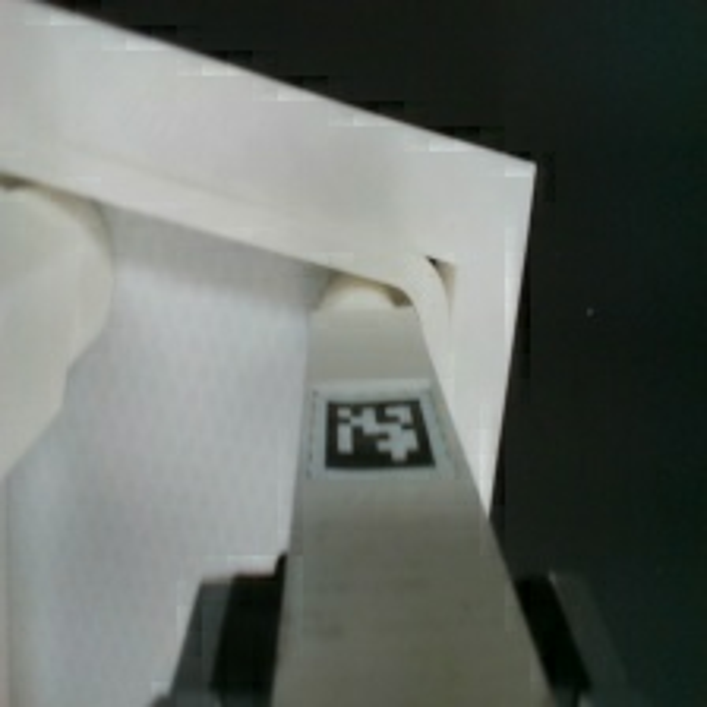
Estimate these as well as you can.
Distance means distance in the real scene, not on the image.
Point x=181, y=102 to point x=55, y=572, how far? Roughly 4.6 in.
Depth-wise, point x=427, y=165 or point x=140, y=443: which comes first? Point x=427, y=165.
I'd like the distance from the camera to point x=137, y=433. Roughly 7.2 in.
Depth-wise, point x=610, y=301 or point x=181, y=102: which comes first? Point x=181, y=102.
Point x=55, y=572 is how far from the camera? Roughly 7.4 in.
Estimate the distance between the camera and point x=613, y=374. Roughly 7.6 in.
